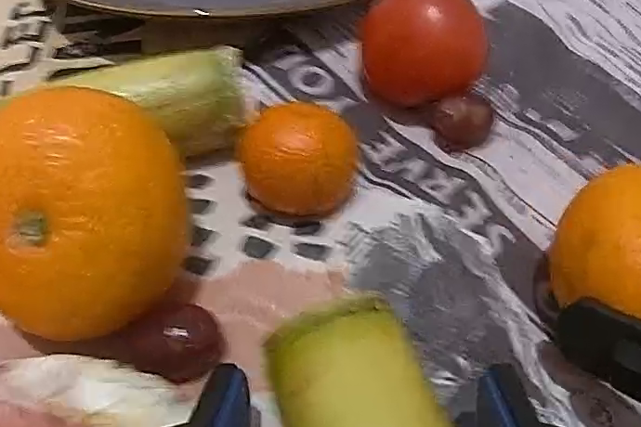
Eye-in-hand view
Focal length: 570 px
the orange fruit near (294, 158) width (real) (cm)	3.6
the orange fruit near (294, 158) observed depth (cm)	16.4
